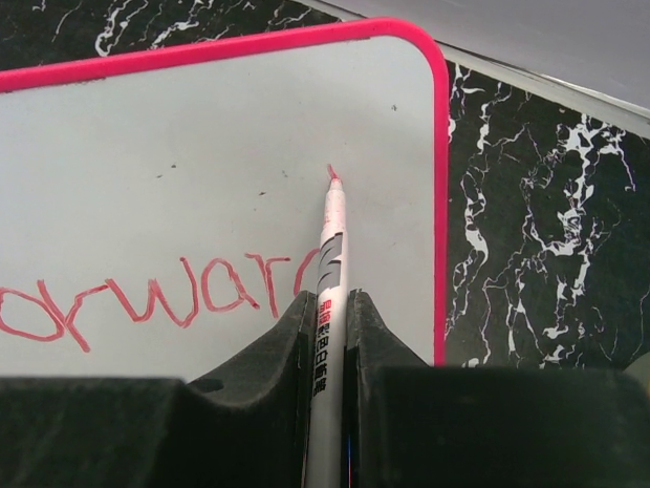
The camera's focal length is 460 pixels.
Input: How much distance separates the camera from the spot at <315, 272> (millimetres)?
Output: 203 mm.
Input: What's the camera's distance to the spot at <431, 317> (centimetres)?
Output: 22.6 cm.
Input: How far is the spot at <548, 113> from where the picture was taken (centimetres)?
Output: 44.4 cm.
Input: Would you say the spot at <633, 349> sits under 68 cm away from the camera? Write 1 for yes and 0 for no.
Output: 1
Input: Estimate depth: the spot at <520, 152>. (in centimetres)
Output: 43.0 cm.
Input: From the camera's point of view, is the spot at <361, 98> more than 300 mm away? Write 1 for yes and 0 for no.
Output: 0
